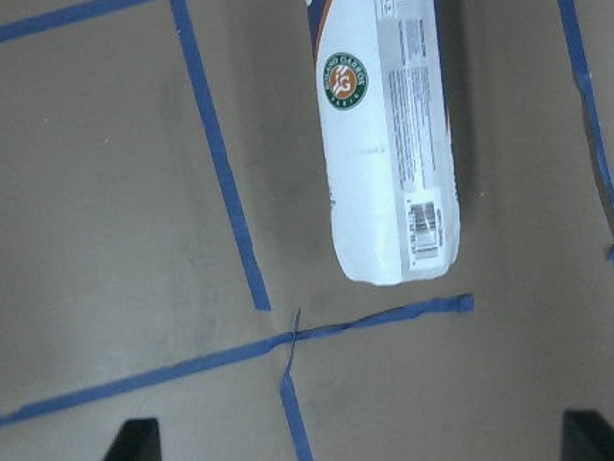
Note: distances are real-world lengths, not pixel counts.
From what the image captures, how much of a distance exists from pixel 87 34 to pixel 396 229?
0.23 m

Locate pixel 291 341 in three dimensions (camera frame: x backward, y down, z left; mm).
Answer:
(-445, 74, 10)

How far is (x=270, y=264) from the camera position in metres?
0.43

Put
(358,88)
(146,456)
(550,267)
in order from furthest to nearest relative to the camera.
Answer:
(550,267), (358,88), (146,456)

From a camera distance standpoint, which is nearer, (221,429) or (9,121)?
(9,121)

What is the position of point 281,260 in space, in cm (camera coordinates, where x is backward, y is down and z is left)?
(-43.5, 1.9, 1.7)

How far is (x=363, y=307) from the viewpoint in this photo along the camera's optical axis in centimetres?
44.2

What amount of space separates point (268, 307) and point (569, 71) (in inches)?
9.75

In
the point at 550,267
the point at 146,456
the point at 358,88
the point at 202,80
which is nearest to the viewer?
the point at 146,456

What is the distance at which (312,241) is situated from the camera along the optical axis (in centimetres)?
43.3

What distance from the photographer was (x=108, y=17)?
0.40 metres

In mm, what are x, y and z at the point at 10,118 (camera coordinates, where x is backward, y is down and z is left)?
(-413, -71, 188)

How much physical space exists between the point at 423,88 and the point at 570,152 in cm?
13.5

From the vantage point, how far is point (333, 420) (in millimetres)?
455

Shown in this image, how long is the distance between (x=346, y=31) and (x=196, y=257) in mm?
178

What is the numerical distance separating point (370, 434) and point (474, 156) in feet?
0.66

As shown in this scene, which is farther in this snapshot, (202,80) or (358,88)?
(202,80)

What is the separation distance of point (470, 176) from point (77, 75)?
0.851ft

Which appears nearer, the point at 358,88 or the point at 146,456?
the point at 146,456

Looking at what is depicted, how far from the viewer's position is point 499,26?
16.20 inches

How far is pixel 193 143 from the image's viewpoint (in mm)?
419

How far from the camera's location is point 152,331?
0.44m

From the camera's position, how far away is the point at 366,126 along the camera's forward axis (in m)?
0.35
